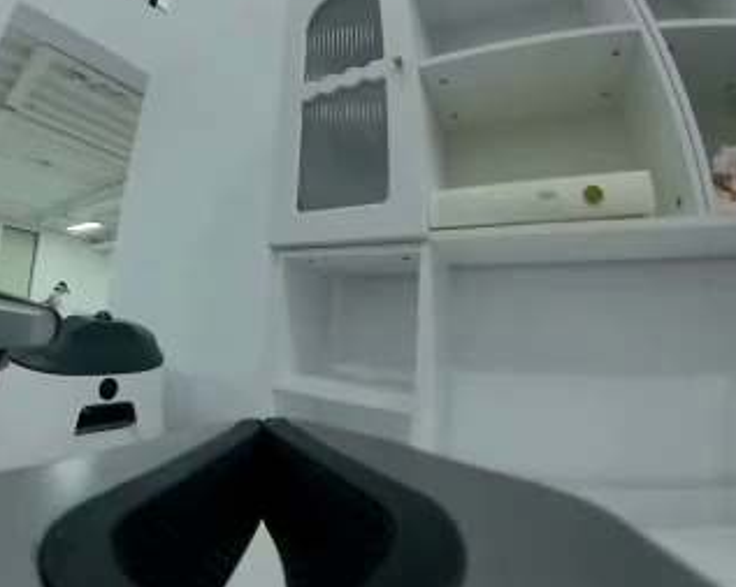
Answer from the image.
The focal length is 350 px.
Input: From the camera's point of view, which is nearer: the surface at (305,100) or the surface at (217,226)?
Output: The surface at (305,100)
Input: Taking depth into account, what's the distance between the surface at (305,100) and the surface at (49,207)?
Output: About 478.2 cm
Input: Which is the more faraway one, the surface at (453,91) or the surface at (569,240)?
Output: The surface at (453,91)
